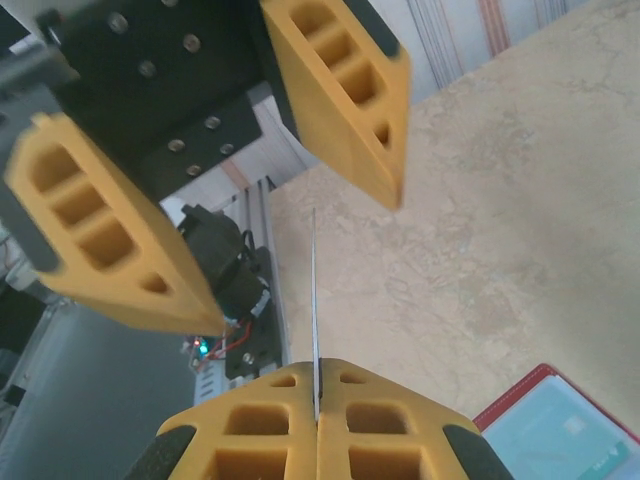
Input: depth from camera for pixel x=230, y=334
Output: 48.2 centimeters from the camera.
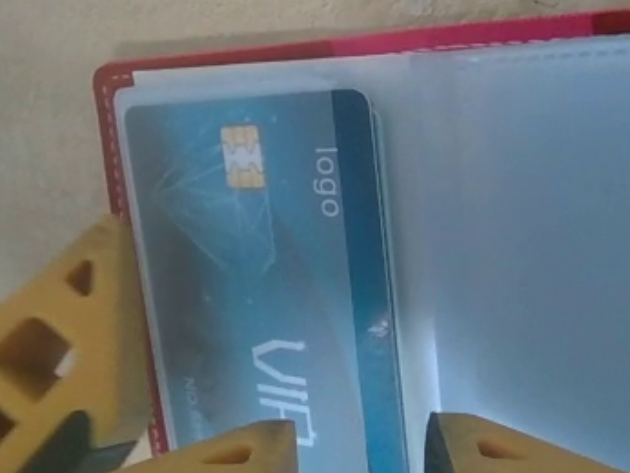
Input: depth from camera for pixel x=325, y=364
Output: 12.6 centimeters from the camera.
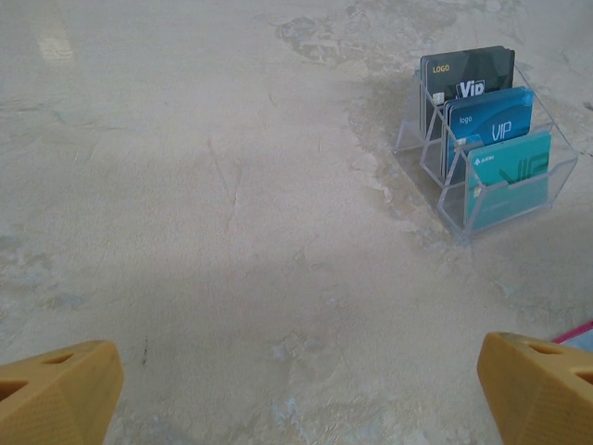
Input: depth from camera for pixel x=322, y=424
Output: 18.9 centimeters from the camera.
